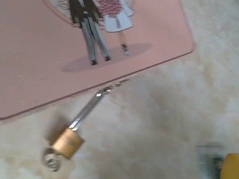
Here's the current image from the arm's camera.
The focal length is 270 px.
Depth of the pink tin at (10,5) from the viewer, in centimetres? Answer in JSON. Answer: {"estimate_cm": 16.8}
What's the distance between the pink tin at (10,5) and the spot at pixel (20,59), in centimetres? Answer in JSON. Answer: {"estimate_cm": 3.8}
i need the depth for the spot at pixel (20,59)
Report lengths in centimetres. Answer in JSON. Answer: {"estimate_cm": 16.8}
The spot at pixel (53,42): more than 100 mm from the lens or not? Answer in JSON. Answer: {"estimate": true}
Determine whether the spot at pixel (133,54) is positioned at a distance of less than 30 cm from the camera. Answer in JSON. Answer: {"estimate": true}
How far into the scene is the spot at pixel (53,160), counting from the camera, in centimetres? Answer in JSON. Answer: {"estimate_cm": 26.6}
